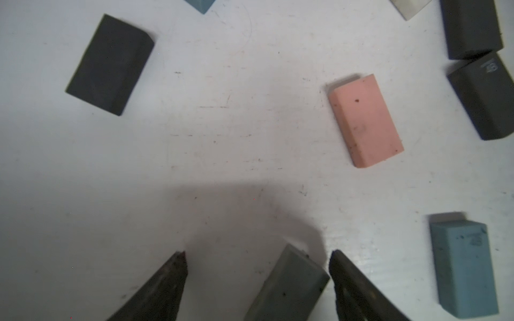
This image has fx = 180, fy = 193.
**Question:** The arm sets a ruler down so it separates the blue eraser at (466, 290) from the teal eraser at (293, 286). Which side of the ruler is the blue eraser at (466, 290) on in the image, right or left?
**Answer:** right

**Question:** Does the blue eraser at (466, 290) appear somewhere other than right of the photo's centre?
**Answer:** no

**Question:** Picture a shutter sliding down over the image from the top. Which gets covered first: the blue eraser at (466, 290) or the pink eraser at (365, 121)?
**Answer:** the pink eraser

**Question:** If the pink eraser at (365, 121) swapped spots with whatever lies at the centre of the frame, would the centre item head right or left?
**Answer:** right

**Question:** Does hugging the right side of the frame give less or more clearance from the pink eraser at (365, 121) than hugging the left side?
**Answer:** less

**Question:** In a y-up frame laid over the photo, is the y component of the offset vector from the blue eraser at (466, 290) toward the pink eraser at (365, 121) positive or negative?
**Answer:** positive

